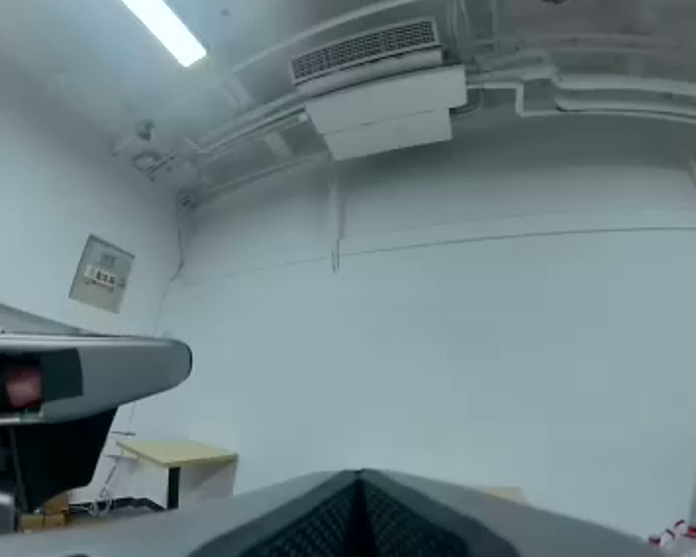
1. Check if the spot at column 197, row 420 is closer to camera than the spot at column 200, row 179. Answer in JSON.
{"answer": true}
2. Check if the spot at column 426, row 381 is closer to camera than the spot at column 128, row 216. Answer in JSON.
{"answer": true}
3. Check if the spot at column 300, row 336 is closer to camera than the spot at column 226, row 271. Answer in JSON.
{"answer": true}
